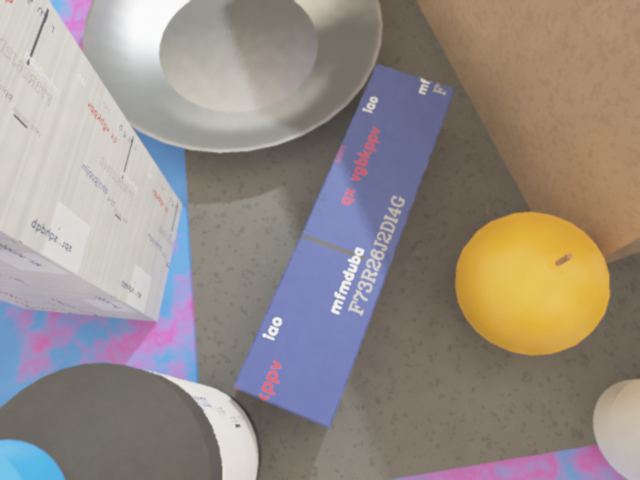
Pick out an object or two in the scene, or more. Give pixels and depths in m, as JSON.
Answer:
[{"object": "box", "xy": [346, 249], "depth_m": 0.228}]

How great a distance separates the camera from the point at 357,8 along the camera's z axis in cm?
30.6

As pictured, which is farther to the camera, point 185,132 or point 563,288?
point 185,132

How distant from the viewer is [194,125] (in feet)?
0.93

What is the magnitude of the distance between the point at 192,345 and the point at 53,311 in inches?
3.08

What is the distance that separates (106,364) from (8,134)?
68 millimetres

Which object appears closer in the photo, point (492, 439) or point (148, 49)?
point (492, 439)

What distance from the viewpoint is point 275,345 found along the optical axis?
213 mm

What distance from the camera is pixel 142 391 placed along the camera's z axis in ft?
0.42

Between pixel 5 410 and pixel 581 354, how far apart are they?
0.25 meters

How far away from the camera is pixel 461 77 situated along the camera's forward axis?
30.6 centimetres

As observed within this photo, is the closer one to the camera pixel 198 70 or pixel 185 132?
pixel 185 132

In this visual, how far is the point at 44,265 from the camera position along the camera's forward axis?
16.3 cm

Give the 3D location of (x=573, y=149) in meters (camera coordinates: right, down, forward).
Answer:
(0.119, -0.043, 0.227)

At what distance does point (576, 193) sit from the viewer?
0.23 metres

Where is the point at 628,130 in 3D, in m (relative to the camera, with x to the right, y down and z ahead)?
(0.123, -0.044, 0.192)

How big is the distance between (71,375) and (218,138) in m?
0.17

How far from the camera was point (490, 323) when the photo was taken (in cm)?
21.4
